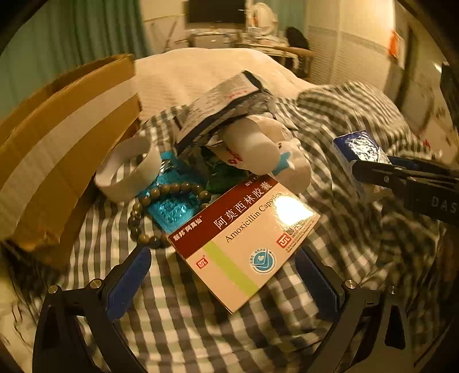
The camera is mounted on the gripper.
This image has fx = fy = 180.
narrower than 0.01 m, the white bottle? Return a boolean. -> false
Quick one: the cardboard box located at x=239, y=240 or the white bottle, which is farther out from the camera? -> the white bottle
